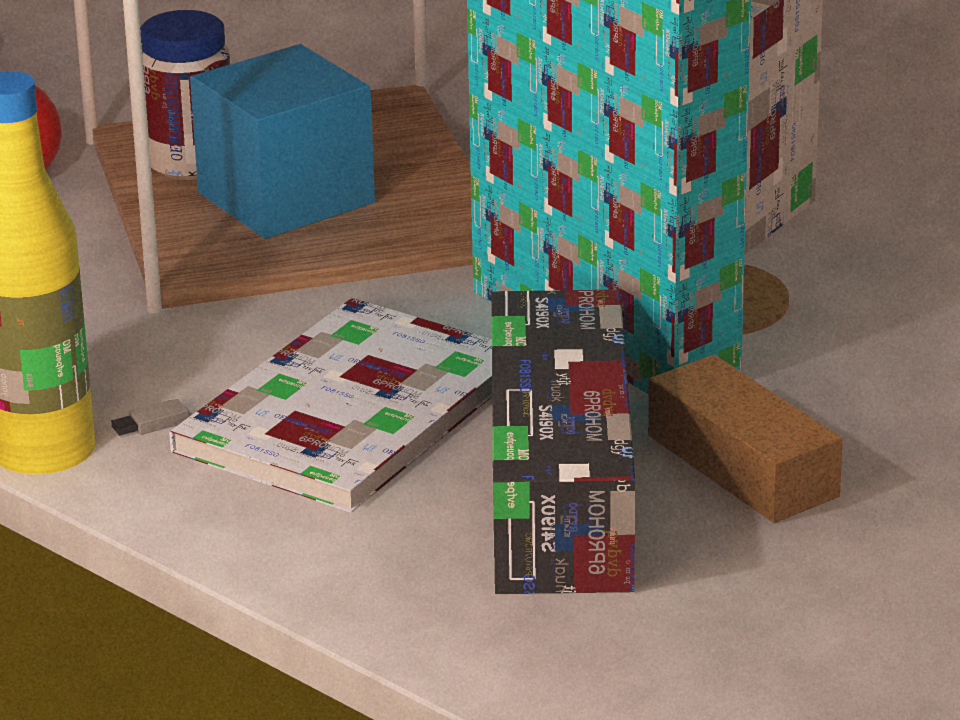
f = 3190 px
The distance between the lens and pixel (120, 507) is 5.9 ft.
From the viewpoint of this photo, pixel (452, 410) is 6.1 ft away.
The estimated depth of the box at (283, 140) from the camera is 6.6 ft.
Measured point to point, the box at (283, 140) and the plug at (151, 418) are 0.8 ft apart.
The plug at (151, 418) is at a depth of 6.1 ft.
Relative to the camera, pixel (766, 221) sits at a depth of 6.7 ft.
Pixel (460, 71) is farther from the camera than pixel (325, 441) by 1.5 ft.
